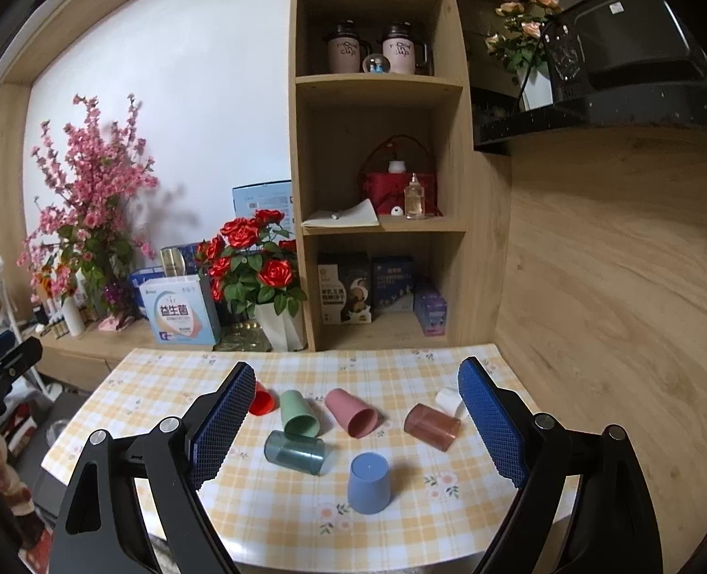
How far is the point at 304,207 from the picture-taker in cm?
69.0

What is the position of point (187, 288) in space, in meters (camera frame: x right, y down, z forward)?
(-0.541, 0.003, 0.817)

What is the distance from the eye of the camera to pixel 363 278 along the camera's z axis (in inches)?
37.26

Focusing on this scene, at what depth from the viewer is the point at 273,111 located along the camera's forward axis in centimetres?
88.2

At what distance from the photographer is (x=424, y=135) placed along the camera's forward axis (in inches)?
34.79

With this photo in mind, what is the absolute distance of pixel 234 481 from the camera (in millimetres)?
396

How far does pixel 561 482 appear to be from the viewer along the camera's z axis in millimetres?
44

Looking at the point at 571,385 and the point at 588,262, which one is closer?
the point at 588,262

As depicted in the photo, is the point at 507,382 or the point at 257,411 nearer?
the point at 257,411

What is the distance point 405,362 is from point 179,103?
129.9 cm

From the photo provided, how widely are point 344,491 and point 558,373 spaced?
482 mm

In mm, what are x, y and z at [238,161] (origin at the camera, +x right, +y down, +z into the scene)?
(-439, -478, 948)

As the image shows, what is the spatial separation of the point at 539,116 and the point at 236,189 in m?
0.920

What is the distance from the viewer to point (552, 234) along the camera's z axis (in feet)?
1.608

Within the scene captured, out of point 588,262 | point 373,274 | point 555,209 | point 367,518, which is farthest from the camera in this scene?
point 373,274

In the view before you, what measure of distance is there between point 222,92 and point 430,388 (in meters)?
1.240

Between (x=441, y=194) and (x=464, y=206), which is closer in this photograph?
(x=464, y=206)

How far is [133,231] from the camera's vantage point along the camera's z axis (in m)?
1.024

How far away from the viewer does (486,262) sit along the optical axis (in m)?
0.709

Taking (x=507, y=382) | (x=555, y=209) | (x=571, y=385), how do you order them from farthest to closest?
(x=507, y=382) > (x=555, y=209) > (x=571, y=385)

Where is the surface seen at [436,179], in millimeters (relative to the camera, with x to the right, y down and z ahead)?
(275, -356, 870)

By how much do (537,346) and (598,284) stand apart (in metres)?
0.246

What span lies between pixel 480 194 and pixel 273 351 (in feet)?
2.466
